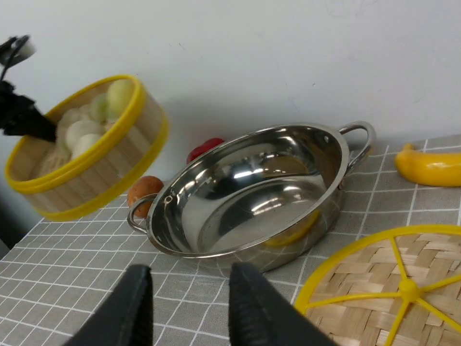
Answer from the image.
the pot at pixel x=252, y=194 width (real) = 10.4 inches
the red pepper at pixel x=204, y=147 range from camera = 28.7 inches
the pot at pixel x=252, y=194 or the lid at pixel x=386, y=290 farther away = the pot
